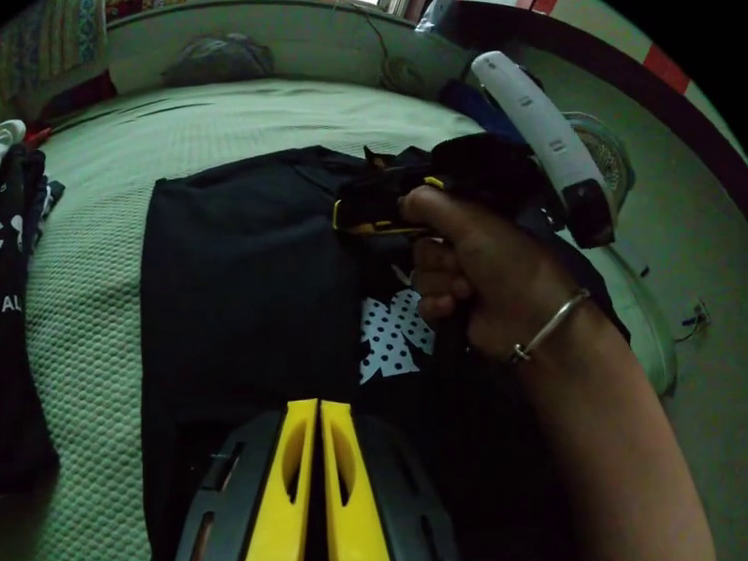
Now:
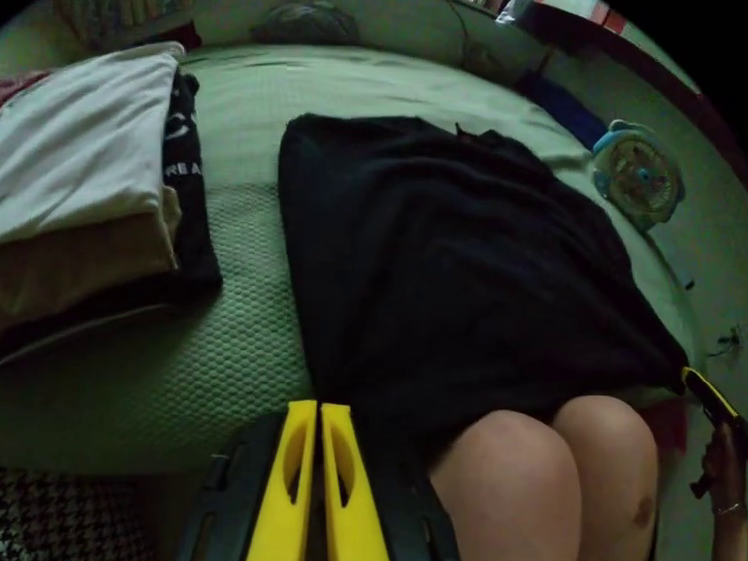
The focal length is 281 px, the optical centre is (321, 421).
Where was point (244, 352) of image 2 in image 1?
[95, 553]
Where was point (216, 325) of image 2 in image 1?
[61, 518]
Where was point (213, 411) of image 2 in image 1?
out of view
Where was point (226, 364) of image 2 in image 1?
out of view
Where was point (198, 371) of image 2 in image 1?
out of view
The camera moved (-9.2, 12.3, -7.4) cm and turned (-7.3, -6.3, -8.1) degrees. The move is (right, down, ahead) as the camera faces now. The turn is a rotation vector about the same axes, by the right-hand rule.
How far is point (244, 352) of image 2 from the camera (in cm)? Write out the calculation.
Match in image 1: (95, 553)
Lens distortion: too large to triangulate
Depth ≈ 26.5 cm
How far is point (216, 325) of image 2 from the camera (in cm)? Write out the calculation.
Match in image 1: (61, 518)
Lens distortion: too large to triangulate
Depth ≈ 26.1 cm
